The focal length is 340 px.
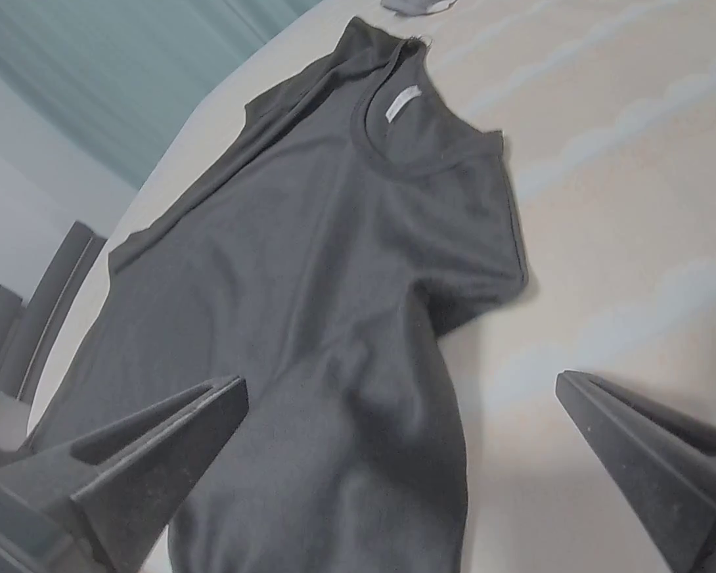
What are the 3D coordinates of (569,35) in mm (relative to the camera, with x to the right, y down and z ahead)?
(132, -152, 151)

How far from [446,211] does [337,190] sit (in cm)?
9.2

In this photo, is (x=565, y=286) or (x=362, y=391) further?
(x=362, y=391)

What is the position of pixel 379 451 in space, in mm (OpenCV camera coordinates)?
(7, 59, 120)

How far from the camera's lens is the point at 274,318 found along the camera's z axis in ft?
0.658

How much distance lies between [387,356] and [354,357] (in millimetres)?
17

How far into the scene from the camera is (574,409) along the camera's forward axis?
0.278ft

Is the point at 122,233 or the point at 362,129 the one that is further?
the point at 122,233

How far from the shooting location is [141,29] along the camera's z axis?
51.20 inches

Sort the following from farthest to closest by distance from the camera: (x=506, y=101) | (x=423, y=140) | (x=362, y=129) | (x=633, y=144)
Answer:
(x=362, y=129) > (x=423, y=140) > (x=506, y=101) > (x=633, y=144)

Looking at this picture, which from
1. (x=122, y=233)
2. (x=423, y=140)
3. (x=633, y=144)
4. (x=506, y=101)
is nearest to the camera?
(x=633, y=144)

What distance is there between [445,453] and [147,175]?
9.059ft

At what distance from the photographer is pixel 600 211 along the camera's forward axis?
0.108 meters

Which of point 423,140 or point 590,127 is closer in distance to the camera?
point 590,127

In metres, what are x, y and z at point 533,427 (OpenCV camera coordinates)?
(0.054, 0.047, 0.099)

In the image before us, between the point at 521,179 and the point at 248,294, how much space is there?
7.22 inches

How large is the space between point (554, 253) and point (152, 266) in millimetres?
452

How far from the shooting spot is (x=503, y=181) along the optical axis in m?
0.140

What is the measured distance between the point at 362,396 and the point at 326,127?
0.230 meters

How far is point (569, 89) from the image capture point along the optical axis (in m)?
0.137

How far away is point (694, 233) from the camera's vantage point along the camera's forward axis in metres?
0.082

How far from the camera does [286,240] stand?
0.767 feet

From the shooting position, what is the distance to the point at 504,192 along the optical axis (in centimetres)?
13.8
